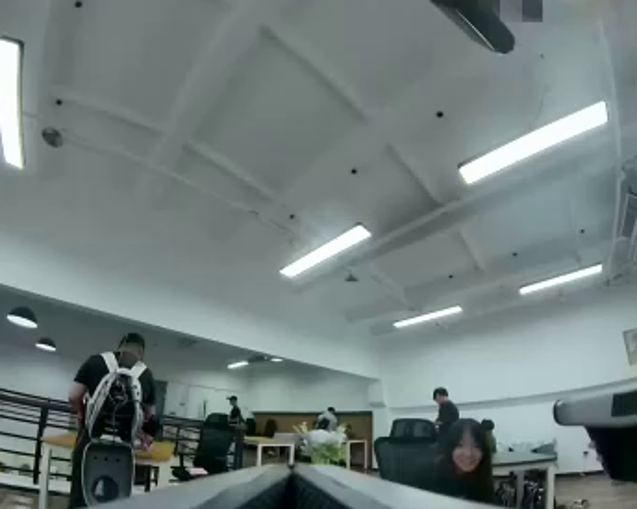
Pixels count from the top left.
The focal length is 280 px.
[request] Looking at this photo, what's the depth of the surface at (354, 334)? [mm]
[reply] approx. 5598 millimeters
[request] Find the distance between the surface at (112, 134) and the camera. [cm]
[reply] approx. 248 centimeters
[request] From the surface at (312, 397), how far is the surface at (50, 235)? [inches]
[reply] approx. 204 inches
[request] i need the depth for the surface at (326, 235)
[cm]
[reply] approx. 392 centimeters
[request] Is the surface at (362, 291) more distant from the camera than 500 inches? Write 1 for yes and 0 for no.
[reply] 0
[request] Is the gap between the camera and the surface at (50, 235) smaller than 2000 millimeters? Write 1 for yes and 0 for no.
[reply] 0
